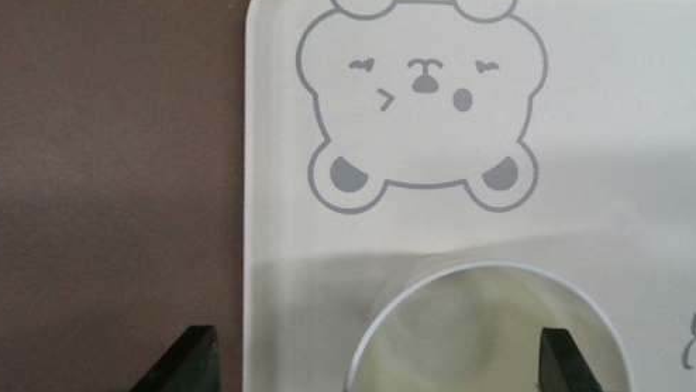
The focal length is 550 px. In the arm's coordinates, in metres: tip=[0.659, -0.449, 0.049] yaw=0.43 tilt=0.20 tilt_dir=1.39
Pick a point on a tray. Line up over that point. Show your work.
Tray: pixel (503, 145)
Spot straight below the gripper: (373, 325)
Error right in the image ~ 0.054 m
Error up in the image ~ 0.068 m
Image right, in the arm's axes = (cos(yaw), sin(yaw)) = (cos(0.43), sin(0.43)) = (0.909, 0.417)
Image up, in the arm's axes = (-sin(yaw), cos(yaw)) = (-0.417, 0.909)
Move = error right * image right + error up * image up = 0.054 * (0.909, 0.417) + 0.068 * (-0.417, 0.909) = (0.021, 0.084) m
Target = tip + move = (0.659, -0.449) + (0.021, 0.084) = (0.680, -0.365) m
Distance to move = sqrt(0.021**2 + 0.084**2) = 0.087 m
Lined up before the move (within 0.02 m)? 0.087 >= 0.02, so no
